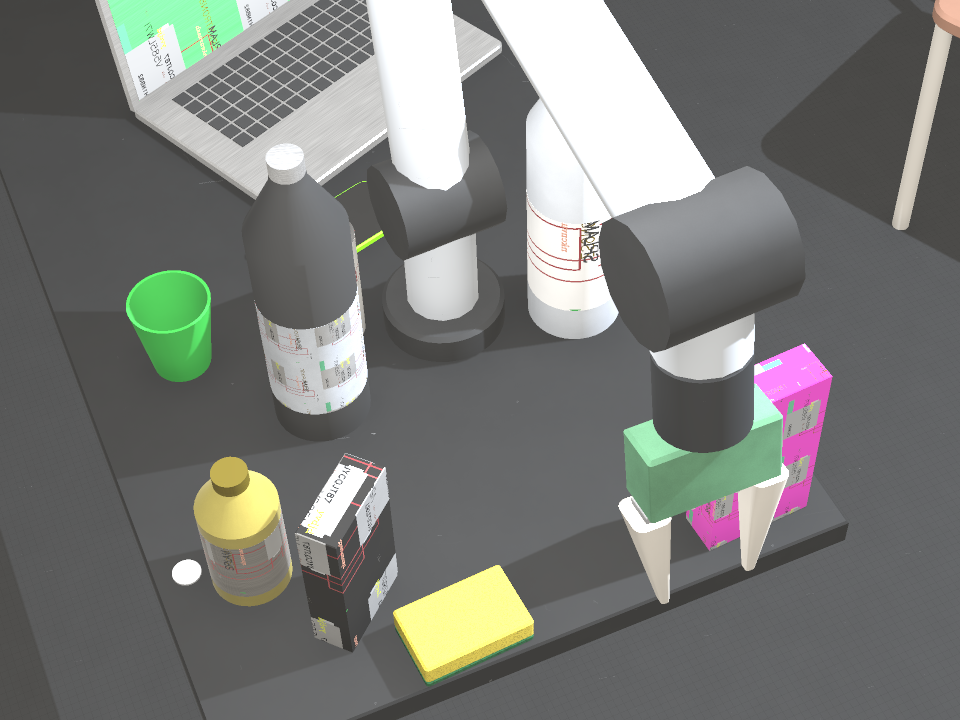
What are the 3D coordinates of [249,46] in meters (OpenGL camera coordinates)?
(-0.252, 0.343, -1.915)

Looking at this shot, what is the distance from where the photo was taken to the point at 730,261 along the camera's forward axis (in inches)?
40.94

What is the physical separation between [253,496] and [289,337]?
0.492ft

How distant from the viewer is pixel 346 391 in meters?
1.542

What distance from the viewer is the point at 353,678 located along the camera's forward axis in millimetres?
1425

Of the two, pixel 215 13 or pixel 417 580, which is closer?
pixel 417 580

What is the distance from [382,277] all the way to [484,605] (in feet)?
1.326

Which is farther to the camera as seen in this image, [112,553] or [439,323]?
[112,553]

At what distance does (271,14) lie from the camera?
6.367 feet

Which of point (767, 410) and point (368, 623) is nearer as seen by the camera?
point (767, 410)

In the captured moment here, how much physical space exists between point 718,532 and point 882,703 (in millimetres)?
1029

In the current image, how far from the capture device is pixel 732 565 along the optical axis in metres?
1.484

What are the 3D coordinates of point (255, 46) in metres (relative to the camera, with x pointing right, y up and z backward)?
(-0.245, 0.342, -1.913)

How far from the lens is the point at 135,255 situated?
1735 millimetres

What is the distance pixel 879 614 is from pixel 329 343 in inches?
50.01

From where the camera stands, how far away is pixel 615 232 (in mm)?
1063

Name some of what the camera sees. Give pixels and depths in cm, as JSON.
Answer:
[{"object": "sponge", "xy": [463, 625], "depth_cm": 142.3}, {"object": "laptop", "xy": [260, 78], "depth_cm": 187.9}]

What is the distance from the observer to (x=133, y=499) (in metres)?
1.545
